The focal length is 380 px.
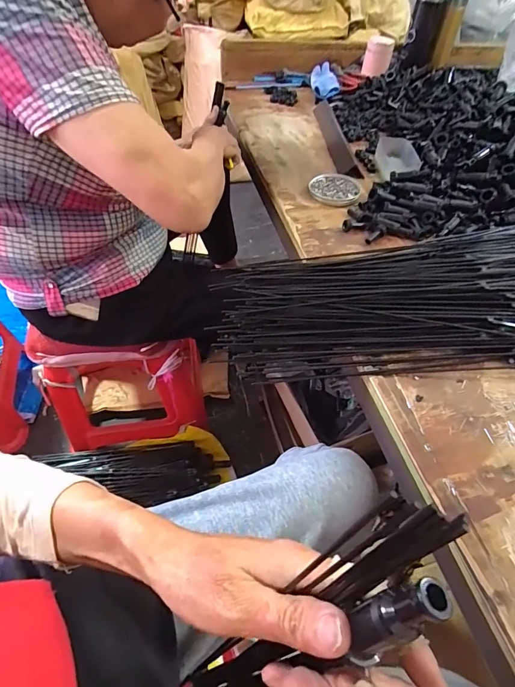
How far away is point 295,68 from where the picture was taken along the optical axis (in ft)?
3.19

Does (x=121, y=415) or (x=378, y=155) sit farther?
(x=121, y=415)

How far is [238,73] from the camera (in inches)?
37.50

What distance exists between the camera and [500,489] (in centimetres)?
35.8

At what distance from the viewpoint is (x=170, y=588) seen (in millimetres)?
208

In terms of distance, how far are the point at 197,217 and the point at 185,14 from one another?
181.0 centimetres

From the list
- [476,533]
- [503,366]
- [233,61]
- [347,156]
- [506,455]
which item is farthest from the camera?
[233,61]

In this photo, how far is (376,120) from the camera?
33.03 inches

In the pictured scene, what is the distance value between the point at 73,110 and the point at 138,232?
25.6 centimetres

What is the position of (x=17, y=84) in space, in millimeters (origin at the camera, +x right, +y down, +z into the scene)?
(-283, -306, 453)

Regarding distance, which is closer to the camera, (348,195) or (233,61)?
(348,195)

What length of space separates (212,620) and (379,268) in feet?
1.46

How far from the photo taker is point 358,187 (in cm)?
67.1

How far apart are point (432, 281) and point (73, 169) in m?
0.53

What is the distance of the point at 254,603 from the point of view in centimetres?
18.9

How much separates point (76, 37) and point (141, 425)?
82.3 centimetres

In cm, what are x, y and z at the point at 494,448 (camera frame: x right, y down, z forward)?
(23.8, 10.5, 38.5)

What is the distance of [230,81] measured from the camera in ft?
3.11

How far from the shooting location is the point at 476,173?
0.64m

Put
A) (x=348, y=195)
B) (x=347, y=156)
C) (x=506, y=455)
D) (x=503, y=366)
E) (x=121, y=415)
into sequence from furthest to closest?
(x=121, y=415)
(x=347, y=156)
(x=348, y=195)
(x=503, y=366)
(x=506, y=455)

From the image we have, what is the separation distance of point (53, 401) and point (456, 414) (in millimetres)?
846

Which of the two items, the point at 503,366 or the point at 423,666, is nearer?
the point at 423,666

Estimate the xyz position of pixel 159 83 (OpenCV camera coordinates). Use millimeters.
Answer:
(-483, -1277, 1880)
